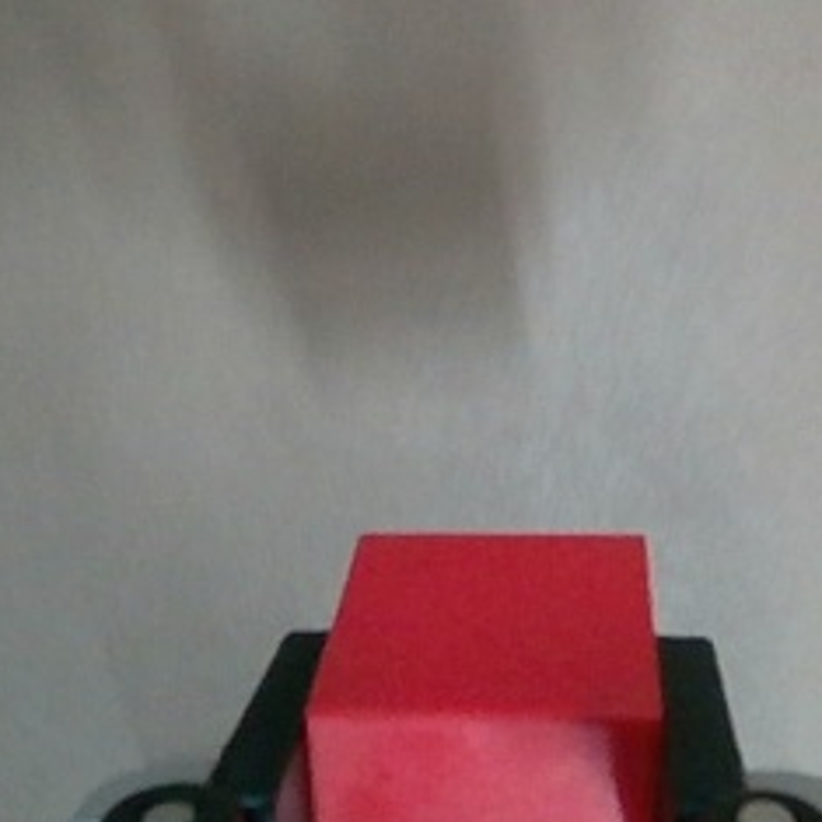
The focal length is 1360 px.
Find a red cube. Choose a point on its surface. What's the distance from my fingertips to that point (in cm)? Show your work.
Where the fingertips would meet: pixel (499, 772), depth ≈ 16.4 cm
Red cube: pixel (484, 701), depth ≈ 13.5 cm
Ahead = object depth - fingertip depth = 13.5 - 16.4 = -2.9 cm
Right of the fingertips ≈ 0.0 cm
Down from the fingertips ≈ -1.8 cm
Total distance = √(ahead² + right² + down²) = √((-2.9)² + 0.0² + (-1.8)²) = 3.4 cm
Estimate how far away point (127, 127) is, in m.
0.199
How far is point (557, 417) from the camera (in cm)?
22.1
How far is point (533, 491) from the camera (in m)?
0.225
